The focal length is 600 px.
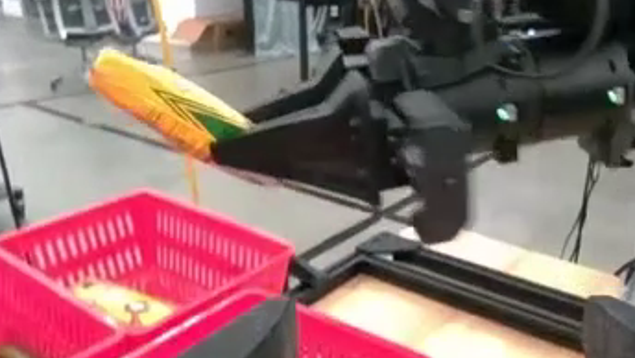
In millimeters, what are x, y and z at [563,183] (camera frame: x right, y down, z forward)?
(1403, 25, 3262)

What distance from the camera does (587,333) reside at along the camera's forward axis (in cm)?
10.1

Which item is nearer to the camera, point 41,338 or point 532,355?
point 41,338

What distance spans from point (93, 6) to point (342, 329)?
572.8 centimetres

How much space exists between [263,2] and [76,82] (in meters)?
1.966

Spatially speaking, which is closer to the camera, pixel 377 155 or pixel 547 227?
pixel 377 155

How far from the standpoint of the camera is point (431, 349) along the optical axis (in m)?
0.568

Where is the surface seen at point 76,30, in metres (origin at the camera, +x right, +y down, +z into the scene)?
(-2.003, -1.243, 5.364)

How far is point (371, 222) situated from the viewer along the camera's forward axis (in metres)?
2.860

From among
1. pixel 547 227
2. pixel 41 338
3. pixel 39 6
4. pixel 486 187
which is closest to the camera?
pixel 41 338

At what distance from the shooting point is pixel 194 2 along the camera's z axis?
628.4 centimetres

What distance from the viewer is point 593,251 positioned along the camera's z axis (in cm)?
249.5

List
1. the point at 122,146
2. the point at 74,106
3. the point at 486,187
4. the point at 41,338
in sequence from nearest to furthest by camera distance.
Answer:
the point at 41,338
the point at 486,187
the point at 122,146
the point at 74,106

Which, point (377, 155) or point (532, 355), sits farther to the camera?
point (532, 355)

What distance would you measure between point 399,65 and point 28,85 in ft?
18.058

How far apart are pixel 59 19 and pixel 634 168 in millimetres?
4594

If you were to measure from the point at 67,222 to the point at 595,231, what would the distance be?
8.937 ft

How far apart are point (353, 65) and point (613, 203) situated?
3.094 metres

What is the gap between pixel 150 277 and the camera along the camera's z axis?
0.437m

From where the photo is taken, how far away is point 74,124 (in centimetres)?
440.0

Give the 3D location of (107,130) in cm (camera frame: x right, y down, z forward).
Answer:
(-140.2, -32.4, 426.8)

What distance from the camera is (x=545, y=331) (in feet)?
1.874

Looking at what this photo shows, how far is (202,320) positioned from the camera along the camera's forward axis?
288mm
